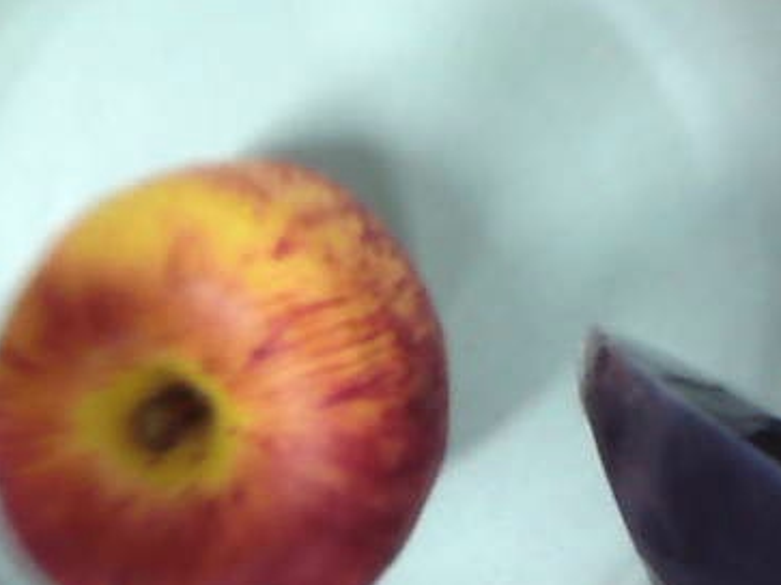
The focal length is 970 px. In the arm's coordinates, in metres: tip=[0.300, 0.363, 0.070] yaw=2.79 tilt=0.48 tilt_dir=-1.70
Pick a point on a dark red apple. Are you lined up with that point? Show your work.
Dark red apple: at (218, 394)
Where the gripper would land: (253, 352)
Gap right in the picture ≈ -0.003 m
Gap up in the picture ≈ -0.004 m
Picture right, in the arm's axes = (cos(yaw), sin(yaw)) = (cos(2.79), sin(2.79)) = (-0.939, 0.344)
Picture up, in the arm's axes = (-sin(yaw), cos(yaw)) = (-0.344, -0.939)
Move = gap right · picture right + gap up · picture up = -0.003 · (-0.939, 0.344) + (-0.004) · (-0.344, -0.939) = (0.004, 0.003) m
Goal = tip + move = (0.300, 0.363) + (0.004, 0.003) = (0.304, 0.366) m
Distance to move = √(0.004² + 0.003²) = 0.005 m
Lined up (within 0.02 m)? 0.005 < 0.02, so yes
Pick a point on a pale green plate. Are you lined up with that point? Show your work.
Pale green plate: at (584, 37)
Where the gripper would land: (253, 352)
Gap right in the picture ≈ 0.055 m
Gap up in the picture ≈ 0.054 m
Picture right, in the arm's axes = (cos(yaw), sin(yaw)) = (cos(2.79), sin(2.79)) = (-0.939, 0.344)
Picture up, in the arm's axes = (-sin(yaw), cos(yaw)) = (-0.344, -0.939)
Move = gap right · picture right + gap up · picture up = 0.055 · (-0.939, 0.344) + 0.054 · (-0.344, -0.939) = (-0.070, -0.032) m
Goal = tip + move = (0.300, 0.363) + (-0.070, -0.032) = (0.230, 0.331) m
Distance to move = √((-0.070)² + (-0.032)²) = 0.077 m
Lined up (within 0.02 m)? 0.077 ≥ 0.02, so no
